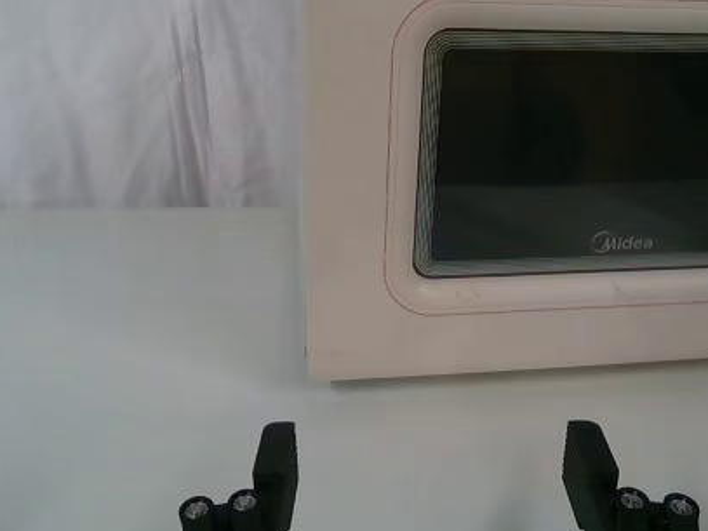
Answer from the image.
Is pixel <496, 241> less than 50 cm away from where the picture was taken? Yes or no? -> Yes
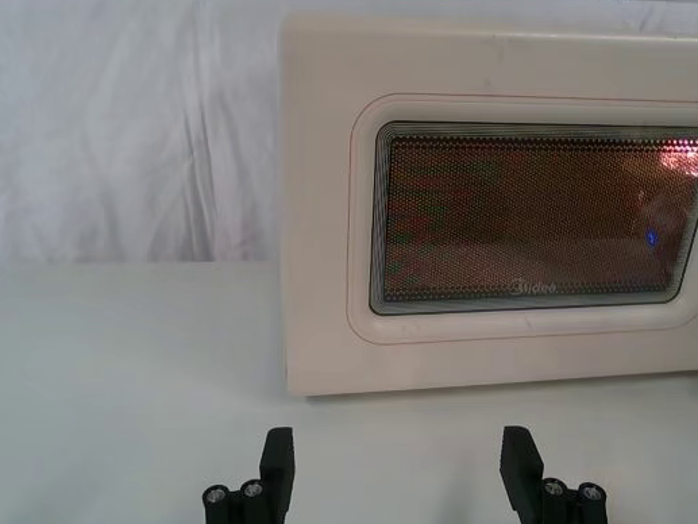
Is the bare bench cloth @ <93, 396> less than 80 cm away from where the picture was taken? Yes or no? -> Yes
